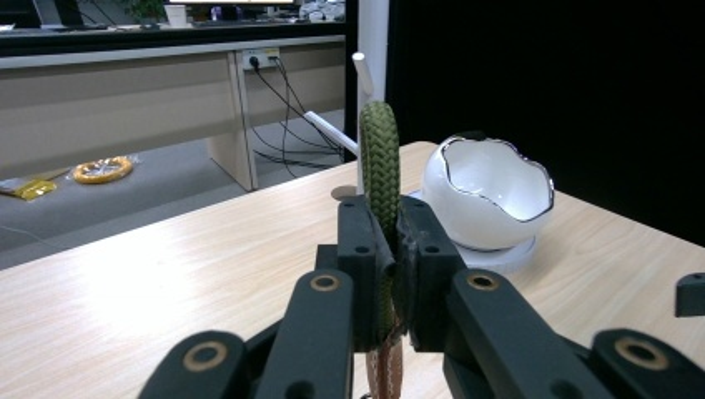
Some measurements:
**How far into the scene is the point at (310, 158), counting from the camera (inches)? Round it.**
About 79 in

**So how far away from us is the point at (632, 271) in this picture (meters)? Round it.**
About 0.37 m

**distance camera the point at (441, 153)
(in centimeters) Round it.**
About 36 cm

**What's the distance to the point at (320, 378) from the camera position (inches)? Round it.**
About 2 in

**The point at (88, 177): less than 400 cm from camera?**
Yes

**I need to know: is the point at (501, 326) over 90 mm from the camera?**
No

